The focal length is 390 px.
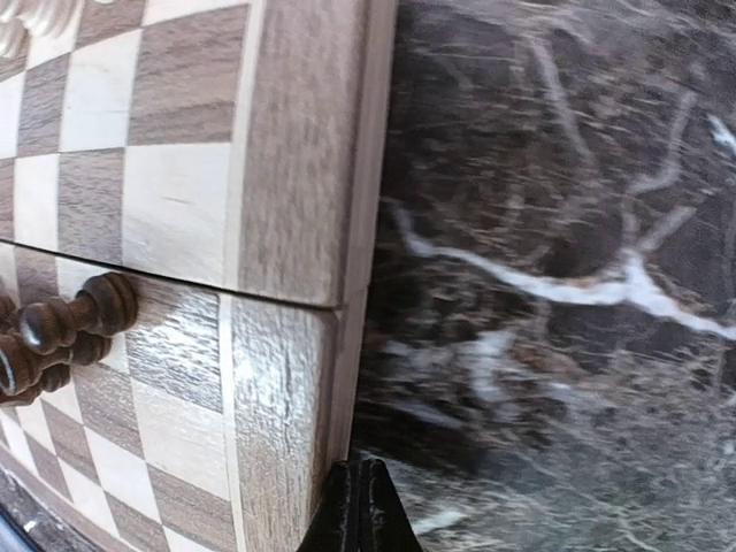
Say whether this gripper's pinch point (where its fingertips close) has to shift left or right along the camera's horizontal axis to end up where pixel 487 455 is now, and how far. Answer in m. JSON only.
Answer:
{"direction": "right", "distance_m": 0.035}

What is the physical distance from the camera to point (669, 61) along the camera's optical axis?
0.210ft

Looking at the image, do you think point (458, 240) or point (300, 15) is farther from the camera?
point (458, 240)

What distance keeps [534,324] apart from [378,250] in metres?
0.041

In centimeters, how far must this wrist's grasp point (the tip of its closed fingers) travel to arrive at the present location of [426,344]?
3.9

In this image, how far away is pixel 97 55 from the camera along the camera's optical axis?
80 mm

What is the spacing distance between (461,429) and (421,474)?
0.064ft

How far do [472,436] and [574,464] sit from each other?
0.103 feet

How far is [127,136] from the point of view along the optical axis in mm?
79

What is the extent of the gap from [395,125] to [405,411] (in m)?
0.071

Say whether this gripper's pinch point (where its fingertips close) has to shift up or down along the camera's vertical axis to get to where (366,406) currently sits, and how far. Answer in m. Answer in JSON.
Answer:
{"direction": "up", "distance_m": 0.017}

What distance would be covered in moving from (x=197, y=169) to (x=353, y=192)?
0.033 m

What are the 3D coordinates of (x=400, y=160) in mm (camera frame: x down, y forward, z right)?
(-27, 87, 10)

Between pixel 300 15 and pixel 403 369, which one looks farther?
pixel 403 369

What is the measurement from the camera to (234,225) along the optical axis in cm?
7.4

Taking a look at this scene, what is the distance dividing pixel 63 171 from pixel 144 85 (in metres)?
0.040

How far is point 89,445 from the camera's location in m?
0.109

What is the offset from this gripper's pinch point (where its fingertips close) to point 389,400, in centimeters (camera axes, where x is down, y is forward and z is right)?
(-2.0, 0.6, 0.8)

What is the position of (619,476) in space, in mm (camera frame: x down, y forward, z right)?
(57, 86, 75)

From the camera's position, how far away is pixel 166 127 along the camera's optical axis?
7.5 cm

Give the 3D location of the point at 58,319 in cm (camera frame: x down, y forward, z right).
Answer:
(1.0, 7.2, -6.8)

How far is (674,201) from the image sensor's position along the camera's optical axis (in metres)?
0.071

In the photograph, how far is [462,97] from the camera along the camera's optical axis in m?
0.081

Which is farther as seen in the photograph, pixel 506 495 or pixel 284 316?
pixel 506 495

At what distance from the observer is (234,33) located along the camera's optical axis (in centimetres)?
6.7
